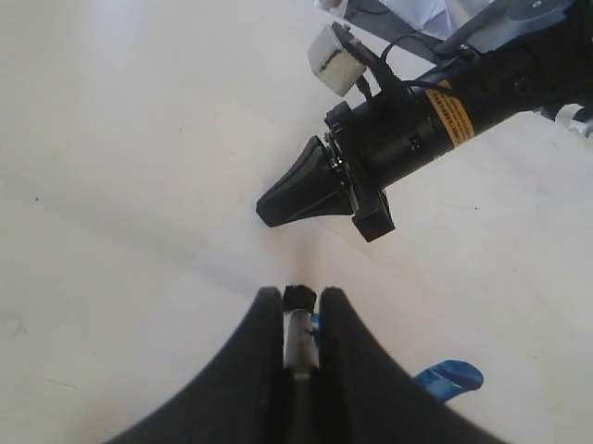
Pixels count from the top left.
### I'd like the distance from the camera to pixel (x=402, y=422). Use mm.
64 millimetres.

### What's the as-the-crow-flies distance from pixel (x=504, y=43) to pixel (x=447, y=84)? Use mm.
43 millimetres.

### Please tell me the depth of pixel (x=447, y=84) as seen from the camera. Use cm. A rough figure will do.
29 centimetres.

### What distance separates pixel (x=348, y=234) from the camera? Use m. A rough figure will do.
0.39 metres.

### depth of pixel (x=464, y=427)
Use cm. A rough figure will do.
6 centimetres.

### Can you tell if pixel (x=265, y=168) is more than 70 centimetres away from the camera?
No.

